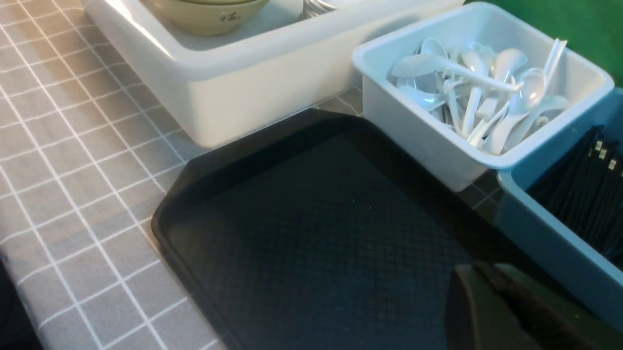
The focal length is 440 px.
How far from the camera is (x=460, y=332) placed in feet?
0.31

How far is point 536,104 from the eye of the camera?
1.825 feet

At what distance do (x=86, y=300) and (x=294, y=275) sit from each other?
0.18 m

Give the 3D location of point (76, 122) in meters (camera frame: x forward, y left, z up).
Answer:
(0.516, 0.283, 0.071)

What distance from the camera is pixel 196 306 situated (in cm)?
40.2

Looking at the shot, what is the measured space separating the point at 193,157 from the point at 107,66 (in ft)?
0.65

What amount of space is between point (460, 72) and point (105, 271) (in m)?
0.46

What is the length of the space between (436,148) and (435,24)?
0.21 metres

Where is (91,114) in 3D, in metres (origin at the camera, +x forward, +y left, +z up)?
(0.527, 0.272, 0.081)

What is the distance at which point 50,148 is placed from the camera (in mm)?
485

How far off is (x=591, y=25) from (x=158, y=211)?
2.029ft

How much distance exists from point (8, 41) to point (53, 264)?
0.37 m

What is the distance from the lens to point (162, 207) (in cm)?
44.2

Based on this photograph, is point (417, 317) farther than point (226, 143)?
No

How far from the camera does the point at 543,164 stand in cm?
54.7

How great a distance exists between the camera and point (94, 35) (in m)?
0.62

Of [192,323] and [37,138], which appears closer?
[192,323]

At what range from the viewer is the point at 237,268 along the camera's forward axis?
430 mm

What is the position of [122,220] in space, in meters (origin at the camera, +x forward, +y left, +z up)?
(0.444, 0.198, -0.038)

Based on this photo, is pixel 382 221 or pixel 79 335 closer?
pixel 79 335

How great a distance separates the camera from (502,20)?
0.66 metres
